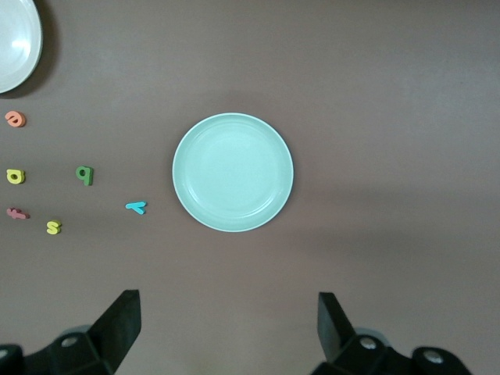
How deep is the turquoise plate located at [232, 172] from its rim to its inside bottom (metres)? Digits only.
0.021
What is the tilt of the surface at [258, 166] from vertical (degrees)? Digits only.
89
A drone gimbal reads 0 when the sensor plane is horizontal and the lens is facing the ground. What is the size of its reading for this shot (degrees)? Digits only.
13
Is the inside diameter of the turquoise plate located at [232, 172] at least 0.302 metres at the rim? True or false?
false
